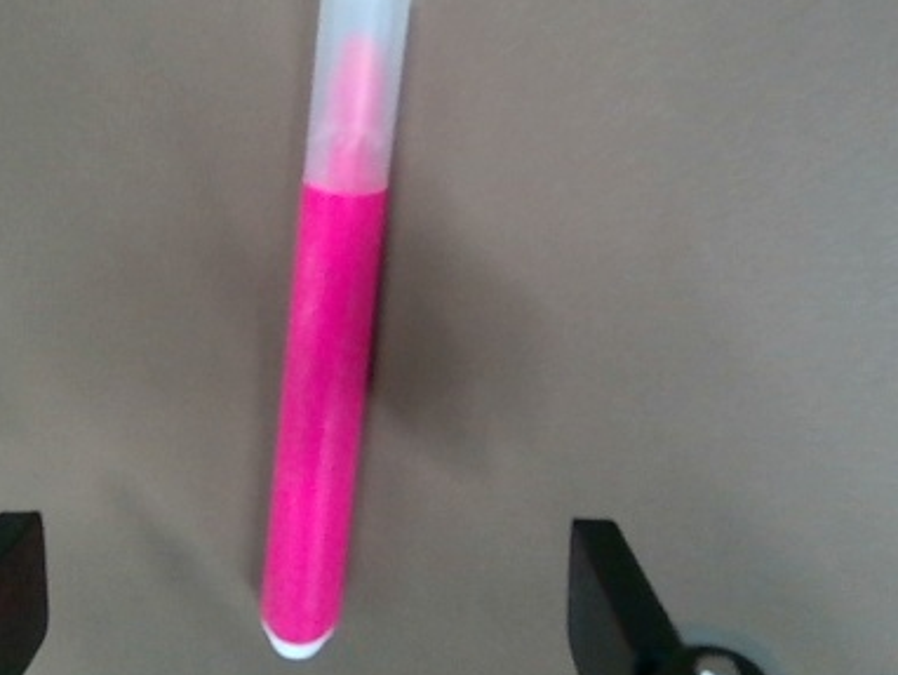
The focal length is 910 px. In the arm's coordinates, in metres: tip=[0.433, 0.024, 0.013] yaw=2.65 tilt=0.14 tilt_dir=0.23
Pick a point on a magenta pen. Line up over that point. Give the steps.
Magenta pen: pixel (363, 19)
Where the gripper would land: (326, 507)
Offset right in the image ≈ 0.008 m
Offset up in the image ≈ 0.093 m
Image right, in the arm's axes = (cos(yaw), sin(yaw)) = (cos(2.65), sin(2.65)) = (-0.882, 0.472)
Image up, in the arm's axes = (-sin(yaw), cos(yaw)) = (-0.472, -0.882)
Move = offset right × image right + offset up × image up = 0.008 × (-0.882, 0.472) + 0.093 × (-0.472, -0.882) = (-0.051, -0.078) m
New position = tip + move = (0.433, 0.024) + (-0.051, -0.078) = (0.382, -0.054) m
Distance to move = √((-0.051)² + (-0.078)²) = 0.093 m
Lined up already (within 0.02 m)? 0.093 ≥ 0.02, so no
